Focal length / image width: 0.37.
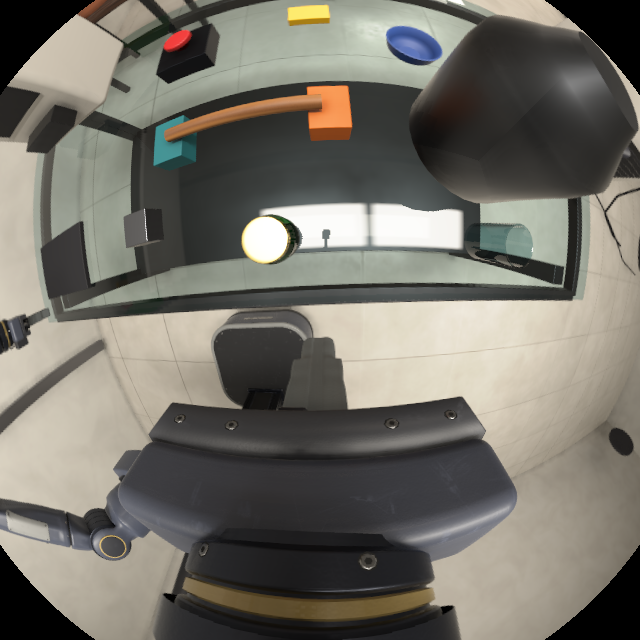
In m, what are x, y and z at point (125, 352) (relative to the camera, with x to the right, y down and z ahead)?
(-1.490, 0.249, 1.363)

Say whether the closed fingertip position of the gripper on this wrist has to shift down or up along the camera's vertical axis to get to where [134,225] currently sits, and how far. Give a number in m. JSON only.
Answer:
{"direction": "up", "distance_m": 0.184}

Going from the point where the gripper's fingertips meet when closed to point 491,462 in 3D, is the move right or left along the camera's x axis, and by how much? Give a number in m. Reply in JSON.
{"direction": "right", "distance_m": 0.046}

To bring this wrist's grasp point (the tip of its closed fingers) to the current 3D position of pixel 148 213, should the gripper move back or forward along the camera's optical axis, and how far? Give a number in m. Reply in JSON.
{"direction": "forward", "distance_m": 0.134}

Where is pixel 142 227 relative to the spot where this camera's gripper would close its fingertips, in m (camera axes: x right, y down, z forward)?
(-0.298, -0.177, 0.134)

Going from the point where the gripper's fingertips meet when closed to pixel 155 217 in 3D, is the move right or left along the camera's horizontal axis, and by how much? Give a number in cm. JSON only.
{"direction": "left", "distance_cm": 28.9}

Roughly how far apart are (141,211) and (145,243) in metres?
0.06

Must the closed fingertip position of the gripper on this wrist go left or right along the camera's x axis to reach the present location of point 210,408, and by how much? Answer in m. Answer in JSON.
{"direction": "left", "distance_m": 0.039}

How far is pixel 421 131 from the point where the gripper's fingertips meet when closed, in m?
0.33

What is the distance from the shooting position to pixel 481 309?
3.878ft

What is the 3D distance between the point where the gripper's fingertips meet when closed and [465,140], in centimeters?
27.0

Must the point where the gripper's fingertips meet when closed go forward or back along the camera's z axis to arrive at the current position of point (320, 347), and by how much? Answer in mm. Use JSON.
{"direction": "back", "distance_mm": 18}

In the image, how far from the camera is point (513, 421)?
1533 mm

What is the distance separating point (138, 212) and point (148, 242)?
0.06 meters

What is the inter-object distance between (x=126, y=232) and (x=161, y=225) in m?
0.07

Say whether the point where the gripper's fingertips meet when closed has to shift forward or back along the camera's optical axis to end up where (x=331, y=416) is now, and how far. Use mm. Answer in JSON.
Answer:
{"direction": "back", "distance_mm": 92}

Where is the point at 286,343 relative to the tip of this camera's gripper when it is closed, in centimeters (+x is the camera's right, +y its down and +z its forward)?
(-14.4, 8.0, 84.2)

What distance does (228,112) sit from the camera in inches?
8.59

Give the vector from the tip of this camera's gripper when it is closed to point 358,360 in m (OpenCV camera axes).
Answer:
(0.219, 0.209, 1.147)

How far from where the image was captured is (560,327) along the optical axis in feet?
3.94
